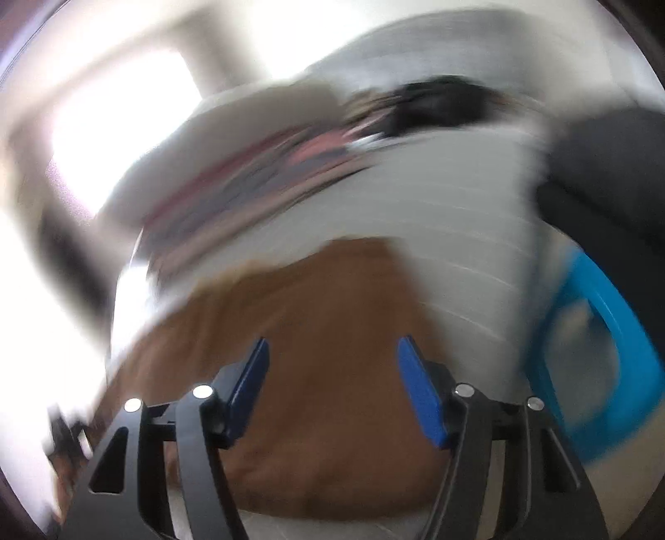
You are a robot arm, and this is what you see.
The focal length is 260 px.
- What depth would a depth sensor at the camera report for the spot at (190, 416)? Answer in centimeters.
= 6.2
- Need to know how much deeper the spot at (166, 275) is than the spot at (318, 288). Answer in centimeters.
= 37.3
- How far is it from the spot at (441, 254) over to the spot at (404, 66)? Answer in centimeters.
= 153.5
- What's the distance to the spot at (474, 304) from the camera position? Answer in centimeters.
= 23.9
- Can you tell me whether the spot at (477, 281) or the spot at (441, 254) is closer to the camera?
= spot at (477, 281)
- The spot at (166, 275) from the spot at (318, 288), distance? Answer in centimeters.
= 62.2
